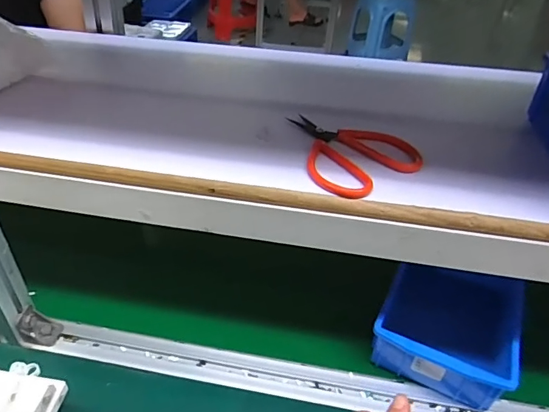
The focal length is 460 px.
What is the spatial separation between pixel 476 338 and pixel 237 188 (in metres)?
0.382

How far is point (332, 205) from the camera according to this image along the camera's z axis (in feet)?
1.194

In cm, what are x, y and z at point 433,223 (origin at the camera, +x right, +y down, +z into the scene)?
(12.1, 1.4, 36.0)

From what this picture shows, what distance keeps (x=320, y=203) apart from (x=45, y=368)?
34.2cm

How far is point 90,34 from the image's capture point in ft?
1.964

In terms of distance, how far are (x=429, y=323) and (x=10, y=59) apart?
0.576 metres

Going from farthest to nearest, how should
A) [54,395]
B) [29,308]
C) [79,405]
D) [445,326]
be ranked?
[445,326], [29,308], [79,405], [54,395]

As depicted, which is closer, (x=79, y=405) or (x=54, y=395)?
(x=54, y=395)

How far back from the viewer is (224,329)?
0.631m

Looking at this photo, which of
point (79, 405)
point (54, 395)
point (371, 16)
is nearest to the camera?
point (54, 395)

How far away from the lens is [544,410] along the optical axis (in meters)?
0.483

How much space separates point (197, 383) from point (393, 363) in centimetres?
20.8

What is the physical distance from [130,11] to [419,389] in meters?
2.697

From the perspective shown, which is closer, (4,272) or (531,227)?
(531,227)

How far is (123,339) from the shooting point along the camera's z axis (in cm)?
51.2

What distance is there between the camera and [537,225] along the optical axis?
13.76 inches

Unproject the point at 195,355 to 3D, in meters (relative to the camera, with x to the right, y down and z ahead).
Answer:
(-0.088, 0.166, 0.505)

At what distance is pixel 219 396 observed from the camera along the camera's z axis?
464 mm

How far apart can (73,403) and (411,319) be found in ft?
1.373

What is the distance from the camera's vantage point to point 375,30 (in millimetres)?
2663

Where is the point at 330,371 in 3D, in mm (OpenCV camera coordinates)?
(59, 177, 495)

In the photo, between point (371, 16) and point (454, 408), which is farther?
point (371, 16)

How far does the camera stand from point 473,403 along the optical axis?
479 millimetres
